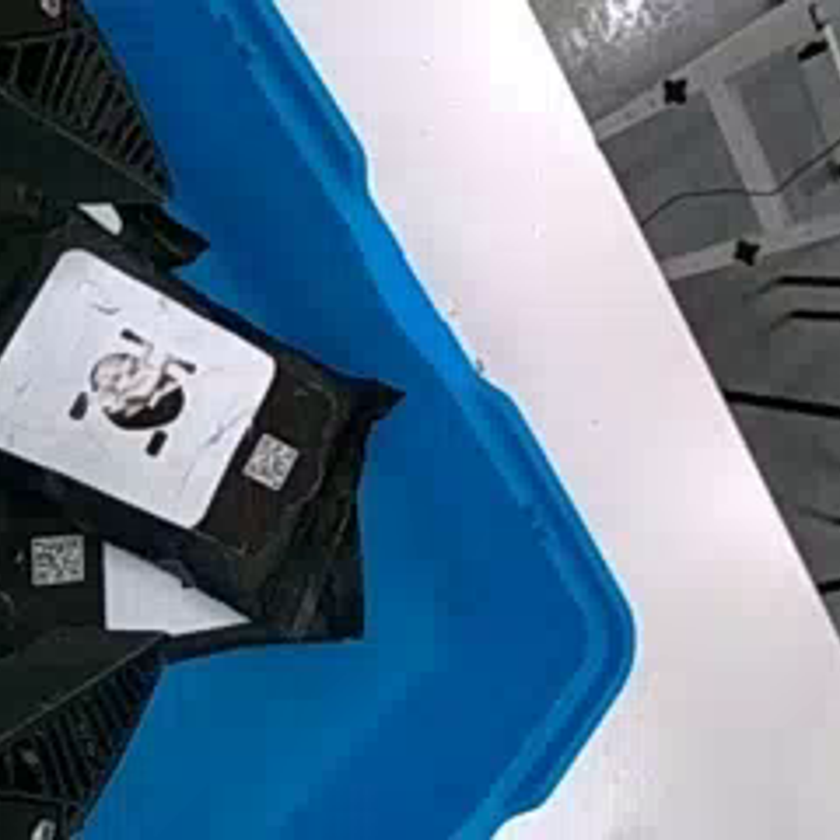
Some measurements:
Query: Which side of the small printed square at pixel (x=274, y=456) do I nudge, left or right, so it ends up closer to the middle of the image?
Result: Left.
Query: After the wrist spins the camera half a turn around its viewing axis, where would the small printed square at pixel (x=274, y=456) be relative to the white label at pixel (x=124, y=390): right or left?
Result: Left.
Query: Would a gripper starting at the left edge of the image have less or more risk of hitting the black packet at pixel (x=19, y=379) than one at the right edge?
Result: More.
